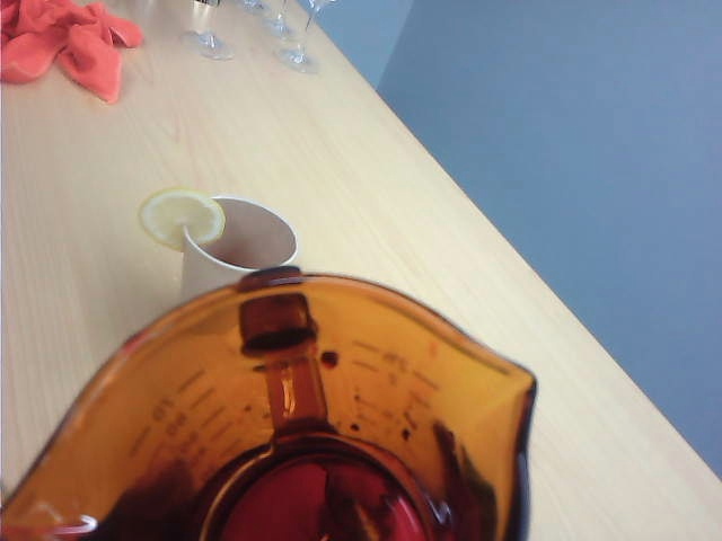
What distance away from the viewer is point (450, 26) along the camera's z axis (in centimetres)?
215.8

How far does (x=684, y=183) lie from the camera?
4.599 ft

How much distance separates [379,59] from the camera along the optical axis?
8.246 feet

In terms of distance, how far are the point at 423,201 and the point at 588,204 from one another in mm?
1166

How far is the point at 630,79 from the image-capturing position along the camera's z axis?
151.8 cm

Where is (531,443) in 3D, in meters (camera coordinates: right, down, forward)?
(0.141, 0.150, 0.443)

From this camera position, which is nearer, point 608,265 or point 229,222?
point 229,222

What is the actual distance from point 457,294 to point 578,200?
128.9cm

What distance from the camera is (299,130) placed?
0.668m

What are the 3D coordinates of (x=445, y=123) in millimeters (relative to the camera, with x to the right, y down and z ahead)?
(334, -628, 2215)

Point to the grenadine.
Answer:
(320, 502)

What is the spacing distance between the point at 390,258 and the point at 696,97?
1.262 meters

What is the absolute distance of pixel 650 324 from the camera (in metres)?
1.489

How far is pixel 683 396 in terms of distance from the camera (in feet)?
4.663

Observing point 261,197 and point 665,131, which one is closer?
point 261,197

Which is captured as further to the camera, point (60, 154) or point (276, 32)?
point (276, 32)

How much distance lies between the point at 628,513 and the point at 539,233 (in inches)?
57.71

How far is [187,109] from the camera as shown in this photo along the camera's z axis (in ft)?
1.948
